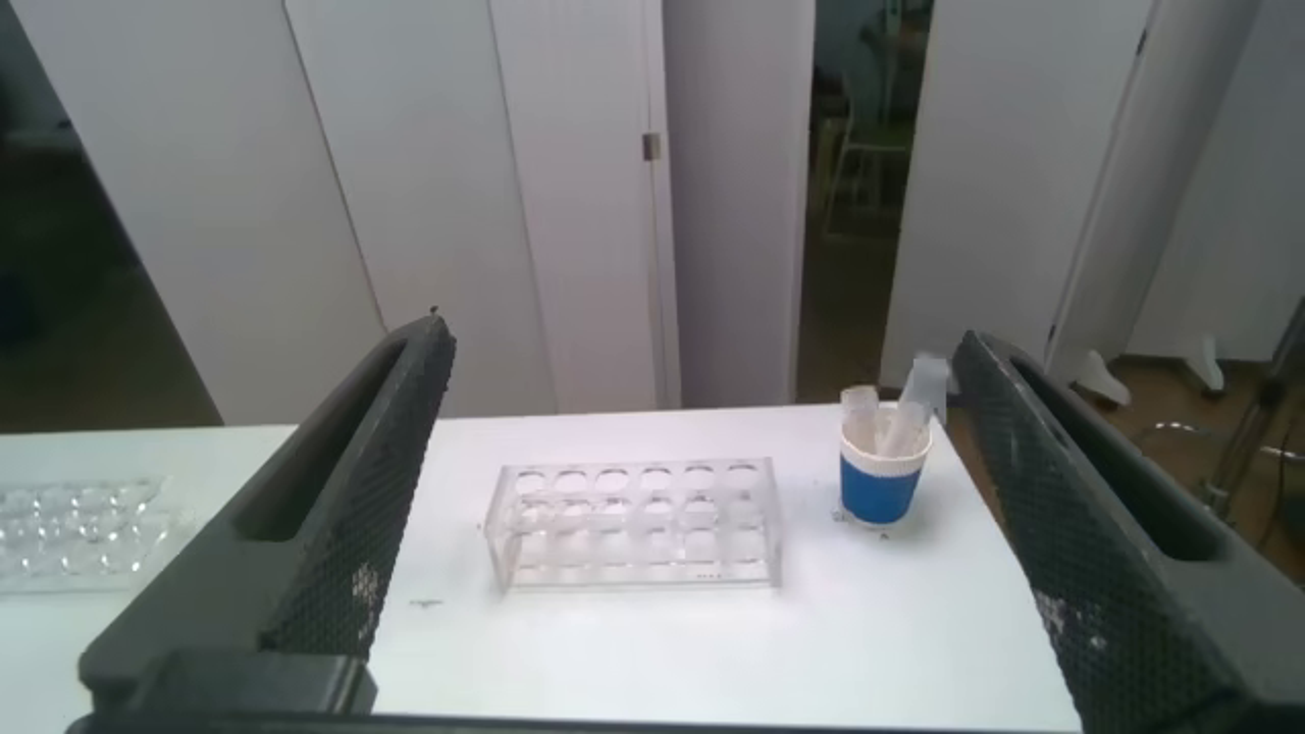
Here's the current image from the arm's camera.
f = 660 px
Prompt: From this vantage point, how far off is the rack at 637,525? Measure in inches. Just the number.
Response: 21.1

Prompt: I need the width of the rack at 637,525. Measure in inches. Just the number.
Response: 4.1

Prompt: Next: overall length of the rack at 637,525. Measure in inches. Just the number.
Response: 9.1

